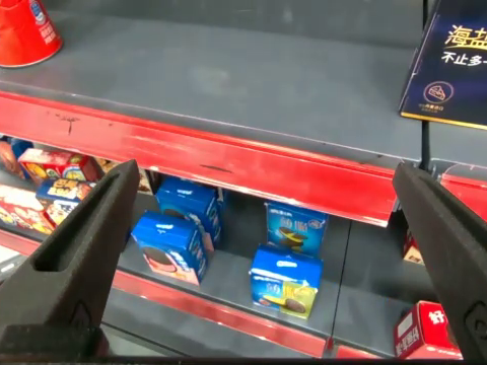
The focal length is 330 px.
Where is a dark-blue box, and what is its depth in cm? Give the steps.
Position in the image: (285, 272)
Edges: (249, 272), (318, 290)
Apparent size = √((318 - 249)² + (290 - 272)²) = 71 px
Physical size ≈ 10.5 cm
Depth = focal length · physical size / apparent size = 330 · 10.5 / 71 = 48.8 cm
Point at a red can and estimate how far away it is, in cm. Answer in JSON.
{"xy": [10, 24], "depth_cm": 28.2}
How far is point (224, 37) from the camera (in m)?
0.327
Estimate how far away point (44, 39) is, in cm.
30.7
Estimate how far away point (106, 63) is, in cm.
31.0
